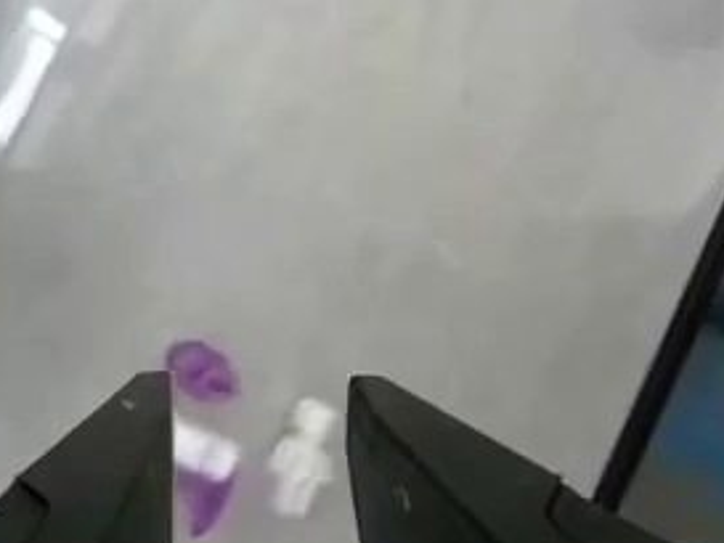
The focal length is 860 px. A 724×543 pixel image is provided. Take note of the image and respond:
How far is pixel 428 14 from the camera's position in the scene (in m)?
0.270

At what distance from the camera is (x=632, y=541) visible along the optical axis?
0.071 m

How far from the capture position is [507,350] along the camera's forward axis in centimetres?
30.9

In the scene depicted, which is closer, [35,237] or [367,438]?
[367,438]

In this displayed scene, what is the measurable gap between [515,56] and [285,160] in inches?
3.48

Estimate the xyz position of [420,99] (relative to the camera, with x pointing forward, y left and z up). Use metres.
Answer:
(0.274, -0.017, 0.053)

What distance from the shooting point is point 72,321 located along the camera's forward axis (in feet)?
0.738

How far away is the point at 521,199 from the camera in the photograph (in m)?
0.302

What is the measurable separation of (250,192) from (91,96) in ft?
0.177

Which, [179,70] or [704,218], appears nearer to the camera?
[179,70]

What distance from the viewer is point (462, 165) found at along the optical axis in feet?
0.940

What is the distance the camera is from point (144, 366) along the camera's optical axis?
238 mm

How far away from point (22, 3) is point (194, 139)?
59 millimetres

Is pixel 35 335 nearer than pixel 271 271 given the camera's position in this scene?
Yes

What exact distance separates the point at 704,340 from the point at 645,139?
3.36 inches

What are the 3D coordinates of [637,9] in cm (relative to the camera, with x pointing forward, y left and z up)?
(31.5, -9.1, 8.9)

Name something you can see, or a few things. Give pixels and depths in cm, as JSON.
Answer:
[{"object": "purple trinket", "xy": [200, 372], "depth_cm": 24.7}, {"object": "white trinket", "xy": [303, 459], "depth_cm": 26.8}]

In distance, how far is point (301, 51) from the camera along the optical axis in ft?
0.817
